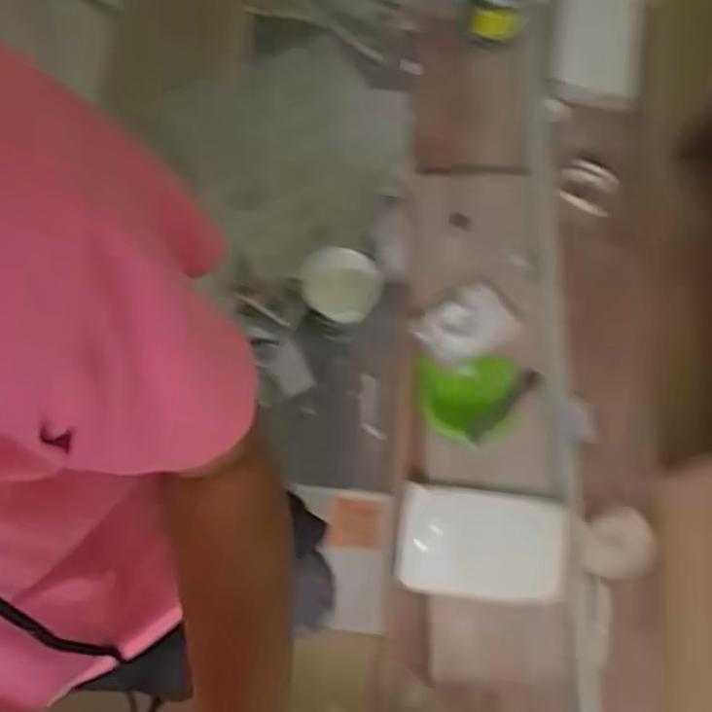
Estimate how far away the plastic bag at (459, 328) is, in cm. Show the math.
Edges: (428, 354), (503, 301)
Actual span ≈ 23.4 cm
Apparent span = √((503 − 428)² + (354 − 301)²) = 92 px
Focal length ≈ 700 px
Depth = focal length × actual span ÷ apparent span = 700 × 23.4 ÷ 92 = 178.0 cm
